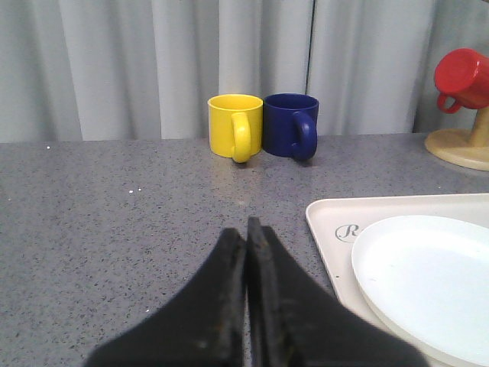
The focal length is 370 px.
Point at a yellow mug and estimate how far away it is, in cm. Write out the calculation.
Pixel: (234, 114)
Edge pixels: (209, 128), (262, 128)
Span in the image = 262 - 209 = 53 px
Actual span: about 8.5 cm
Distance from the camera = focal length * actual span / span in the image = 370 * 8.5 / 53 = 59.3 cm
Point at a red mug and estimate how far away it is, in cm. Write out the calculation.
Pixel: (462, 72)
Edge pixels: (461, 48), (461, 105)
Span in the image = 105 - 48 = 57 px
Actual span: about 7.8 cm
Distance from the camera = focal length * actual span / span in the image = 370 * 7.8 / 57 = 50.6 cm
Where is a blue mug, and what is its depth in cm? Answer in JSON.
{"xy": [289, 112], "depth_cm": 56.8}
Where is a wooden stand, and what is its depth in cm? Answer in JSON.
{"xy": [462, 147], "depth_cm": 61.6}
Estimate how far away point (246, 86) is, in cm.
64.7
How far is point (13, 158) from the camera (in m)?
0.596
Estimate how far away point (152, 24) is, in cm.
60.7
